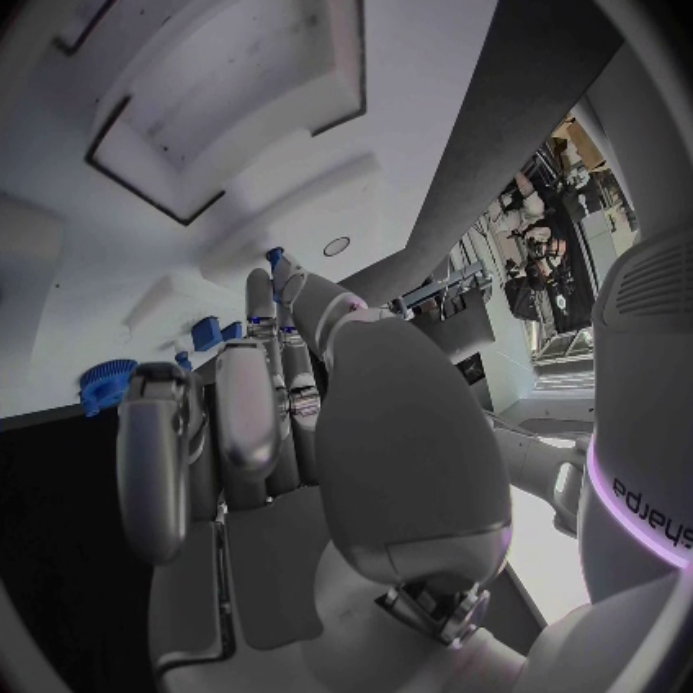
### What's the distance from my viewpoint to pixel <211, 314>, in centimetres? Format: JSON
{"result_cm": 15.7}

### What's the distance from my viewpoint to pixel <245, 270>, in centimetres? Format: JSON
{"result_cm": 13.4}

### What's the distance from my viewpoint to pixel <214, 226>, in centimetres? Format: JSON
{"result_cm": 9.1}

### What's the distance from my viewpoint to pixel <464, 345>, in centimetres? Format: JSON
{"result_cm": 137.8}

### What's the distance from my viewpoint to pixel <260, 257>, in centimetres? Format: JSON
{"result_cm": 12.8}

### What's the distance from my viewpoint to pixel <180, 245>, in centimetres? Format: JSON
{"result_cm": 8.7}

